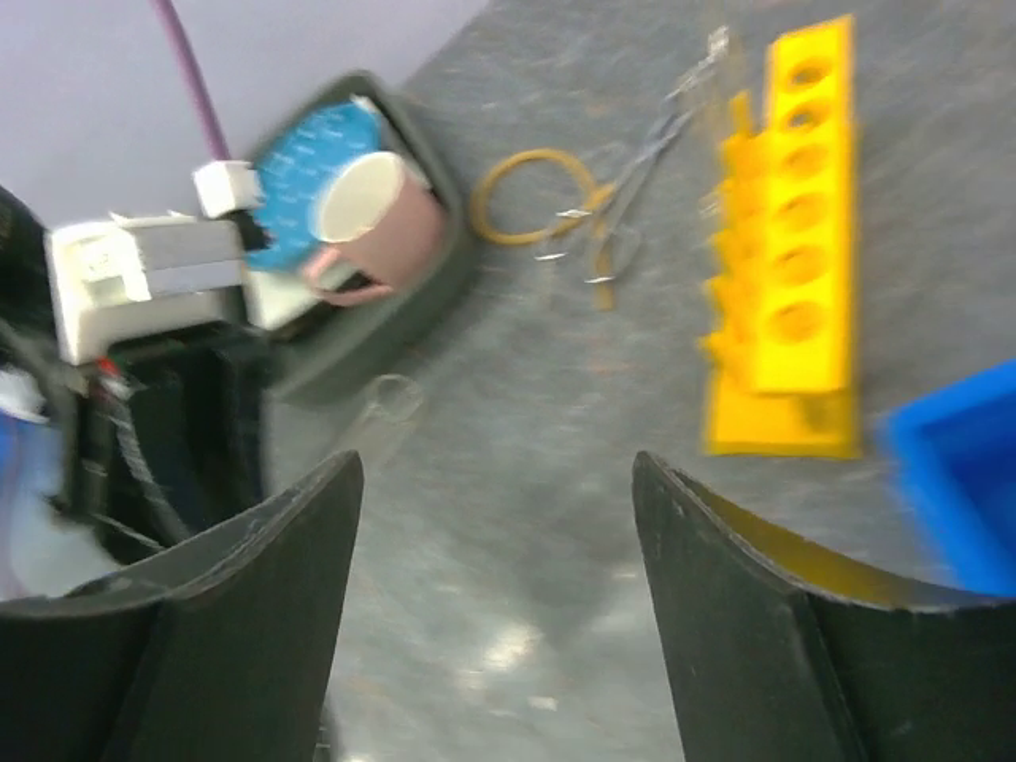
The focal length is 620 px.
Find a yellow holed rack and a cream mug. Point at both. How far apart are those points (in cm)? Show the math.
Yellow holed rack: pixel (781, 342), depth ≈ 29.0 cm
Cream mug: pixel (378, 221), depth ≈ 44.1 cm
Gap across the image ≈ 24.0 cm
Depth gap = 44.1 − 29.0 = 15.1 cm
Straight-line distance = √(gap across the image² + depth gap²) = √(24.0² + 15.1²) = 28.4 cm
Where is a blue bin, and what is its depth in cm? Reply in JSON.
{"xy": [950, 440], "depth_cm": 27.1}
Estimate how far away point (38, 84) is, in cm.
62.5
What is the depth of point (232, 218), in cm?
22.3
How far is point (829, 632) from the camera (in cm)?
6.0
